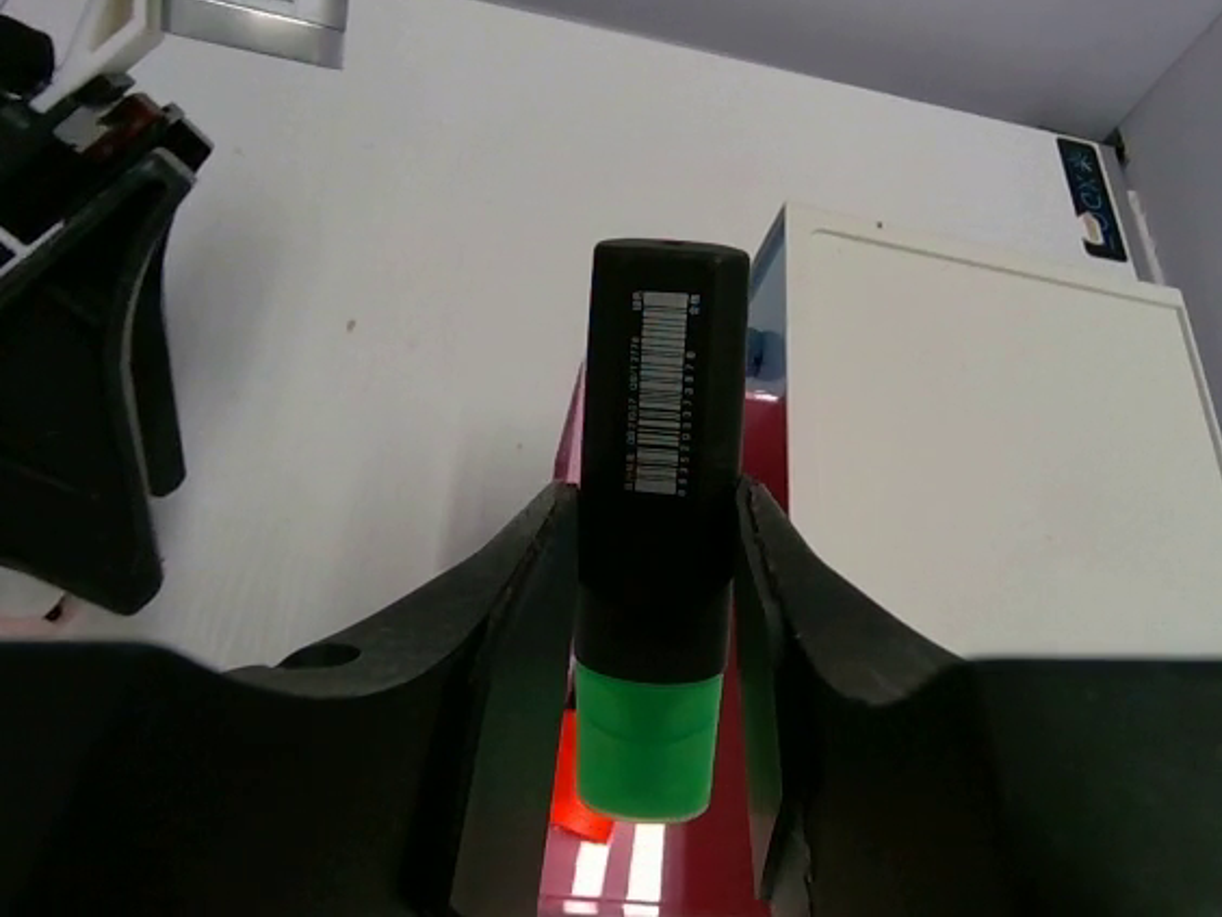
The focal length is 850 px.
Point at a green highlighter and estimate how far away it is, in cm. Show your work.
Location: (666, 319)
Opposite edges: (642, 820), (672, 244)
Size in pixels = √((672 - 642)² + (820 - 244)²) = 577 px
Actual size ≈ 9.6 cm
Distance = focal length × actual size / size in pixels = 850 × 9.6 / 577 = 14.1 cm
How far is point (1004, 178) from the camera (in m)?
0.593
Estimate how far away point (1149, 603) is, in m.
0.266
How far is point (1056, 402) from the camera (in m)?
0.295
